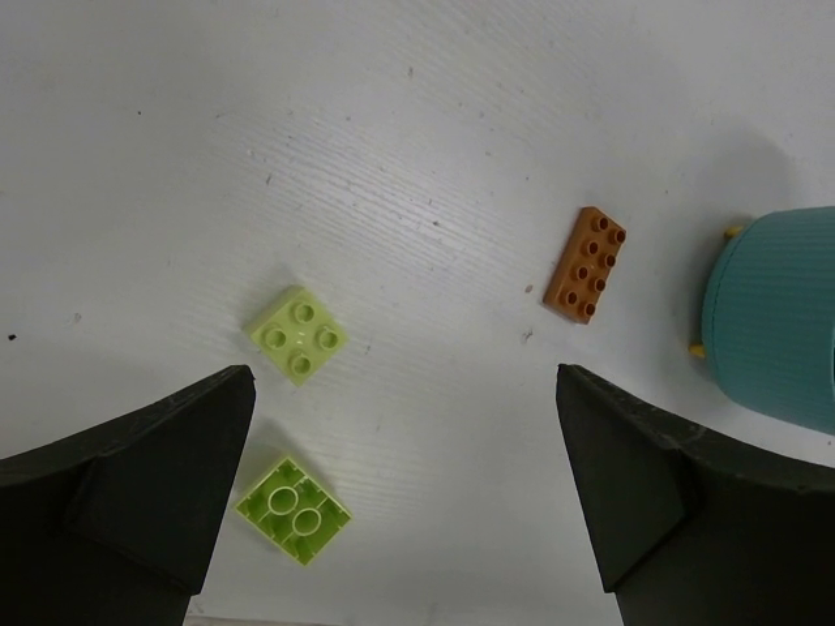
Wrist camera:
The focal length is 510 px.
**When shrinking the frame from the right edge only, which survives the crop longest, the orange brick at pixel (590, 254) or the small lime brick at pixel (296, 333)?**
the small lime brick

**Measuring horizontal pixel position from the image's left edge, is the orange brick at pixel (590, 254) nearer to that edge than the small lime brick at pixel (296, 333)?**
no

